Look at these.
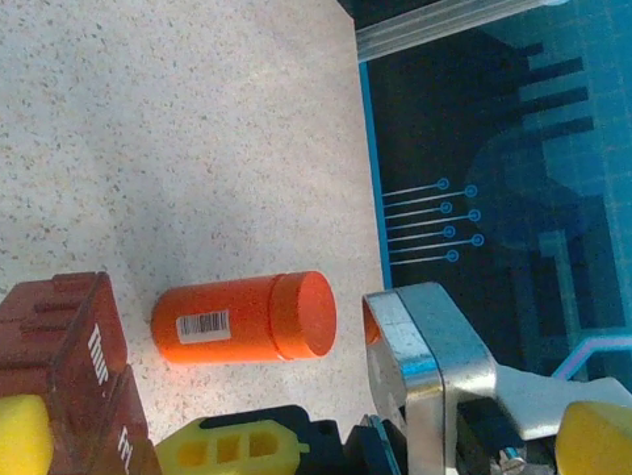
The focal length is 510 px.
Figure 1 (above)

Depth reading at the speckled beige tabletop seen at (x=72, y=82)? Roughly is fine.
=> 298 millimeters
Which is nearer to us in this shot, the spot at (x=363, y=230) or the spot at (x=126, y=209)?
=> the spot at (x=126, y=209)
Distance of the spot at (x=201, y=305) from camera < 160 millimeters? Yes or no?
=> no
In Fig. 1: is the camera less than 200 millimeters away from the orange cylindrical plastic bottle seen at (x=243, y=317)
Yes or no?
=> no
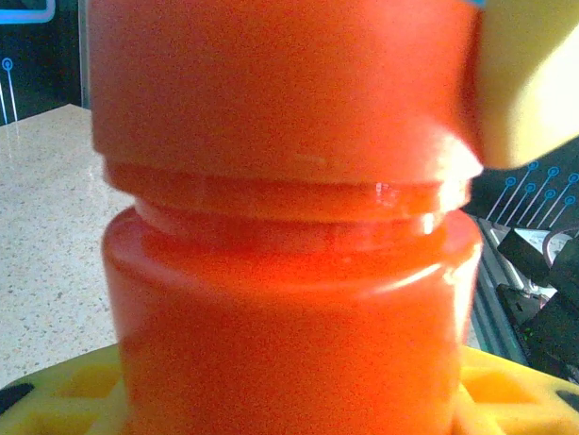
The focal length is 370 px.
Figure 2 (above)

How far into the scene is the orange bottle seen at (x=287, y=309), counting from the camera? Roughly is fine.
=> 45 millimeters
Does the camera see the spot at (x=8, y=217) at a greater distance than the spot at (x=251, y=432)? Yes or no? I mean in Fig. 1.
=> yes
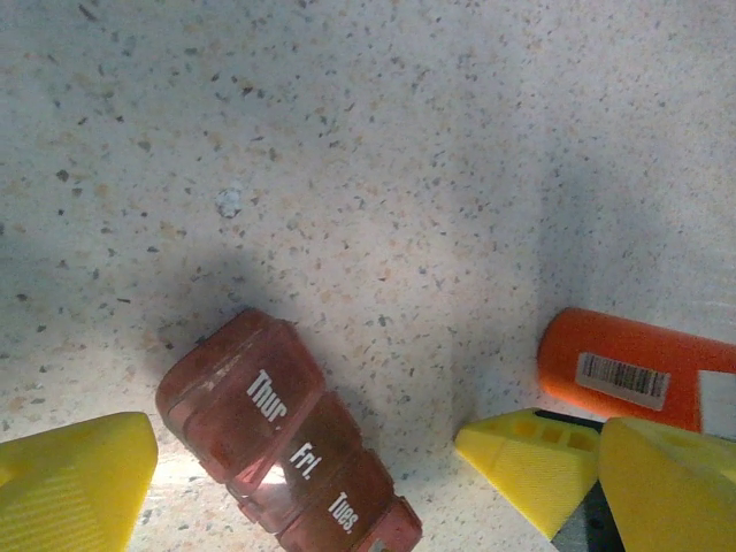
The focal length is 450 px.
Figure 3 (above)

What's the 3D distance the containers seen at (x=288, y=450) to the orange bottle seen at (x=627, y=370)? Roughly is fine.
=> 161 millimeters
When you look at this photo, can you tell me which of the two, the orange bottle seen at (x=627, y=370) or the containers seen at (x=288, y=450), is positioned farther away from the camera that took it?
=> the orange bottle
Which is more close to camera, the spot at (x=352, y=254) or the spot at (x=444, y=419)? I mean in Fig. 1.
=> the spot at (x=444, y=419)
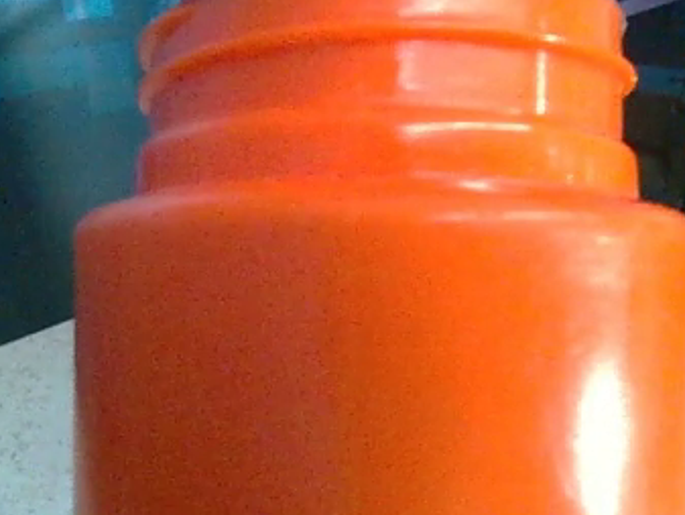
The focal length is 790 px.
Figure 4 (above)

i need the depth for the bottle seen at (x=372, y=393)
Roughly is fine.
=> 45 millimeters
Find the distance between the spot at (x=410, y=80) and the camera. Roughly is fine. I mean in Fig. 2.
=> 41 millimeters
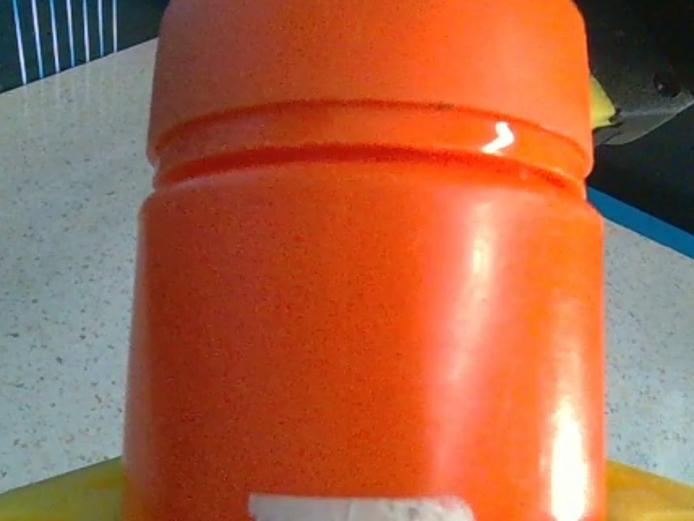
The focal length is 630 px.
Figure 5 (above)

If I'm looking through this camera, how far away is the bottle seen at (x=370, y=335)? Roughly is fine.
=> 51 millimeters
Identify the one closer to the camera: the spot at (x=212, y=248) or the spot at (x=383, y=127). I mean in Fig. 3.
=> the spot at (x=212, y=248)
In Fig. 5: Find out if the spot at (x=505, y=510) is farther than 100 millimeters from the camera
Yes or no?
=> no
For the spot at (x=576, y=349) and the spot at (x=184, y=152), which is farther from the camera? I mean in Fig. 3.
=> the spot at (x=576, y=349)
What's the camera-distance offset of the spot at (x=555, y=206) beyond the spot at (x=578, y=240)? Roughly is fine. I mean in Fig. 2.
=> 294 millimeters
